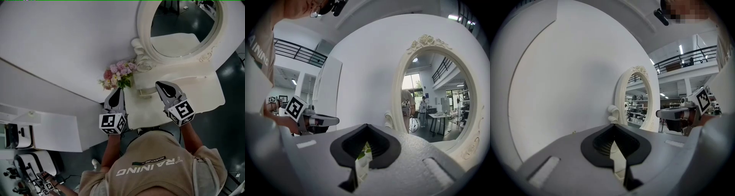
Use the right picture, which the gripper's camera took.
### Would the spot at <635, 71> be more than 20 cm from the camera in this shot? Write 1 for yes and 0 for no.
1

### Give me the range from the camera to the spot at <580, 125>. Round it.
About 26 cm

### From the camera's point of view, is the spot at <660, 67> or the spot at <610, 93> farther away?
The spot at <660, 67>

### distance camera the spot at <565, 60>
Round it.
About 24 cm

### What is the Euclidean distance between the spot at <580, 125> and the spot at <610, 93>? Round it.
About 26 cm

